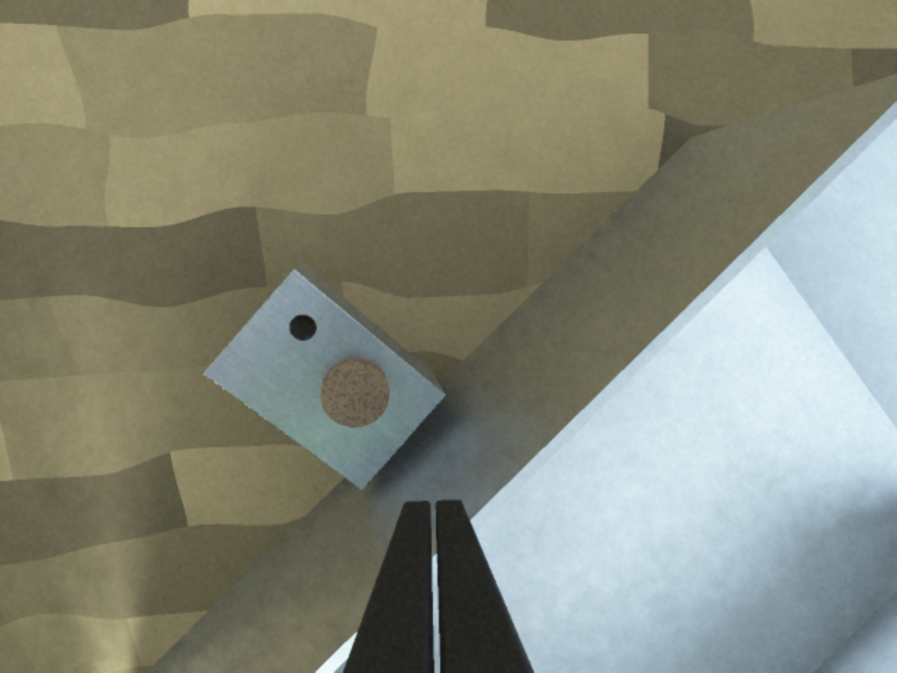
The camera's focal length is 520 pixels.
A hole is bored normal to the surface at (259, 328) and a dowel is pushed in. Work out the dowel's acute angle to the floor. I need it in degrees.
about 90°
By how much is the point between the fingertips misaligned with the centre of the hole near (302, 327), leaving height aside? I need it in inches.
about 1.9 in
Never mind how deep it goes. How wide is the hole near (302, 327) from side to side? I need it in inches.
about 0.4 in
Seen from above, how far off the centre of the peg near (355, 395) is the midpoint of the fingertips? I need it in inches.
about 0.7 in
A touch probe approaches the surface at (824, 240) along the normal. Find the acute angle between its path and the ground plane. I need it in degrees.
about 0°
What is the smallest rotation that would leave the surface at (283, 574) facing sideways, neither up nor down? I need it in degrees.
about 0°
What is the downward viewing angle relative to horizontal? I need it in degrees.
about 76°
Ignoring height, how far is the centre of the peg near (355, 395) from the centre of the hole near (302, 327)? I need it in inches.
about 1.3 in
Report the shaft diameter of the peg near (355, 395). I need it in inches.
about 1.1 in
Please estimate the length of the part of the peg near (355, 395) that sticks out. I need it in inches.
about 0.3 in
